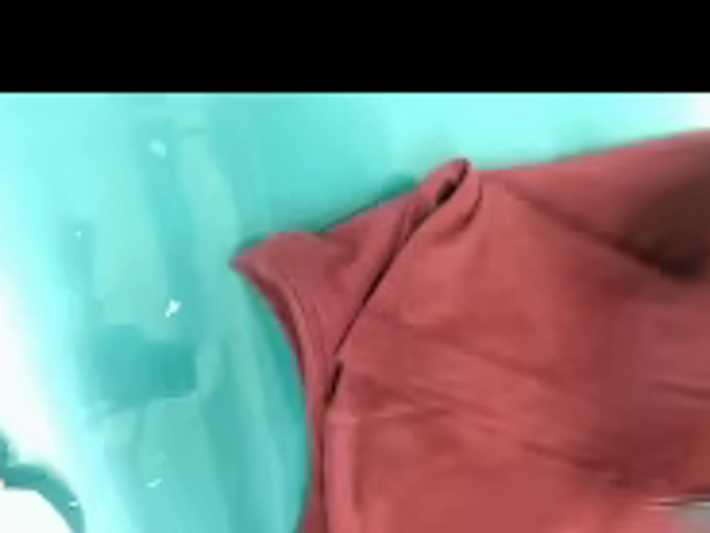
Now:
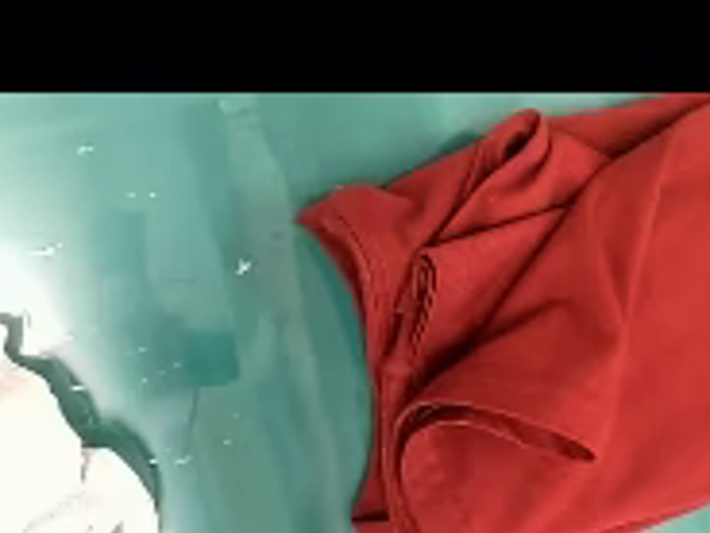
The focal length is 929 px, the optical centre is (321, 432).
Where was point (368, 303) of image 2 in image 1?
[305, 349]
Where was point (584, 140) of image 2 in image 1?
[514, 191]
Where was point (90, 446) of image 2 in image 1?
[12, 485]
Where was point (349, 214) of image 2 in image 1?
[283, 258]
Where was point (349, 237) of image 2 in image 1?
[283, 281]
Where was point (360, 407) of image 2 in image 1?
[292, 450]
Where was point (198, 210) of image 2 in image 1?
[131, 250]
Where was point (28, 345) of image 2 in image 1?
out of view
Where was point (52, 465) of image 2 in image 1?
out of view
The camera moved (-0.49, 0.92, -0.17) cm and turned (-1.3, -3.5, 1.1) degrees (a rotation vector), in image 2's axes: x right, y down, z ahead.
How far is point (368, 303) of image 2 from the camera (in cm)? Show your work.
In image 1: (305, 349)
Lens distortion: small
Corrected for the turn = (305, 349) rotated by (1.3, 3.5, -1.1) degrees = (360, 327)
Disparity in y = 327 - 303 = 24 px
Pixels from centre = 327 - 432 = -105 px
Depth = (focal length × move down - pixels from centre × move ahead) / disparity = (929 × 0.92 - (-105) × (-0.17)) / 24 = (854.68 - 17.85) / 24 = 836.83 / 24 = 34.9 cm
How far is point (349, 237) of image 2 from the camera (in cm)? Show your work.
In image 1: (283, 281)
Lens distortion: small
Corrected for the turn = (283, 281) rotated by (1.3, 3.5, -1.1) degrees = (337, 260)
Disparity in y = 260 - 237 = 23 px
Pixels from centre = 260 - 432 = -172 px
Depth = (focal length × move down - pixels from centre × move ahead) / disparity = (929 × 0.92 - (-172) × (-0.17)) / 23 = (854.68 - 29.24) / 23 = 825.44 / 23 = 35.9 cm
